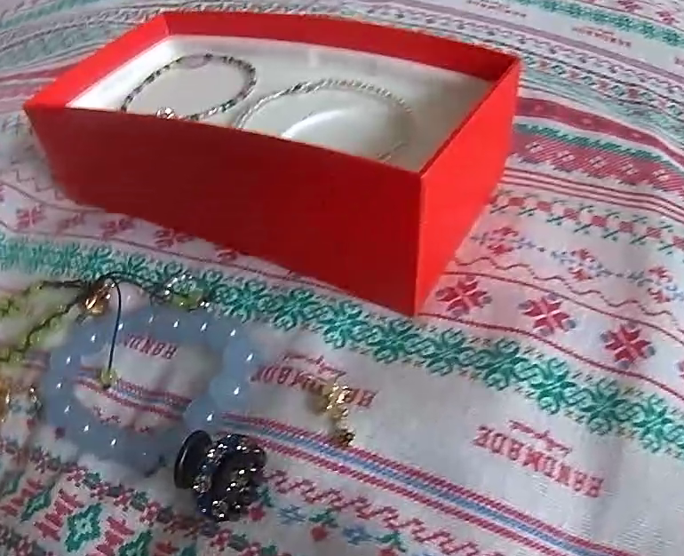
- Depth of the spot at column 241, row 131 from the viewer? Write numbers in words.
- Sixteen centimetres.
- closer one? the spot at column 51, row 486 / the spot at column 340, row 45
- The spot at column 51, row 486.
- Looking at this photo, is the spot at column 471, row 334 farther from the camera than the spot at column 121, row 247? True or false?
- False.
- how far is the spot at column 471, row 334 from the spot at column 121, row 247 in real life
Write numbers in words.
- Fourteen centimetres.
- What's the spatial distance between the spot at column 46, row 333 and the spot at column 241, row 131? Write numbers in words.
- Ten centimetres.
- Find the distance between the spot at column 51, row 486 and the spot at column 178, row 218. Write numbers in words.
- Eleven centimetres.
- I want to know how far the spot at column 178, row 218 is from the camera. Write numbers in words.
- Twenty-one centimetres.
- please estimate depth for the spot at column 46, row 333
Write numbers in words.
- Eighteen centimetres.
